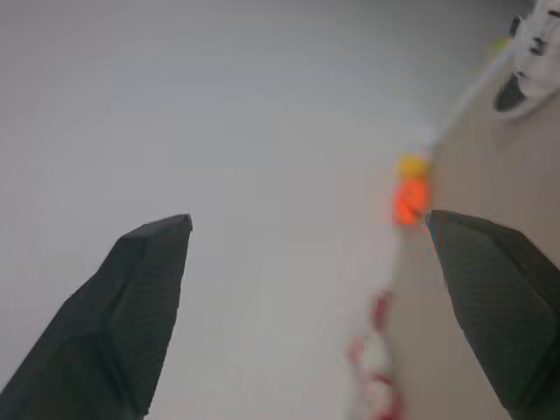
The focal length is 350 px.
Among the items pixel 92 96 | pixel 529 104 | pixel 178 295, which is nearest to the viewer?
pixel 178 295

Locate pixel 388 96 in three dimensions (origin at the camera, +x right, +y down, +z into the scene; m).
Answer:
(0.275, -0.288, 0.881)

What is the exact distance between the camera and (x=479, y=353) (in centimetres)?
7.9

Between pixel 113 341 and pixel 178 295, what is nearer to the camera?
pixel 113 341

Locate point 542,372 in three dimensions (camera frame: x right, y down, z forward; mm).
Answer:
(48, 30, 62)

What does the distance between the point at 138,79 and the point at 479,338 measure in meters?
0.894

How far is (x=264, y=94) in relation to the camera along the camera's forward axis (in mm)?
825

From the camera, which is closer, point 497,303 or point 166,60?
point 497,303

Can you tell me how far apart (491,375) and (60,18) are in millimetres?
1100

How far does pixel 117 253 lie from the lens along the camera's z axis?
72 millimetres

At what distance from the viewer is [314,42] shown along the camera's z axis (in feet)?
3.035

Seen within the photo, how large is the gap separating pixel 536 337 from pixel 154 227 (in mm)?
84

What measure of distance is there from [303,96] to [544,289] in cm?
82.8

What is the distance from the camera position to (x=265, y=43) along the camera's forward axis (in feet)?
2.926

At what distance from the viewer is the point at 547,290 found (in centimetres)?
6.2

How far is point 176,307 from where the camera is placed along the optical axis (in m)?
0.090

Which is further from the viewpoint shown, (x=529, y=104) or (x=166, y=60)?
(x=166, y=60)

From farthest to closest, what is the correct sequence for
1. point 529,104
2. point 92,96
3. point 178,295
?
point 92,96 > point 529,104 > point 178,295

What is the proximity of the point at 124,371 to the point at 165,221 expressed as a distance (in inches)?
1.55

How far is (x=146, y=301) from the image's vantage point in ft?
0.234

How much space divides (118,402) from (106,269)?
0.026m

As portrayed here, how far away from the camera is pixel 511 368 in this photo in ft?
0.227

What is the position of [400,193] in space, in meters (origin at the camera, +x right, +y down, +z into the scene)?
(0.257, -0.031, 0.740)
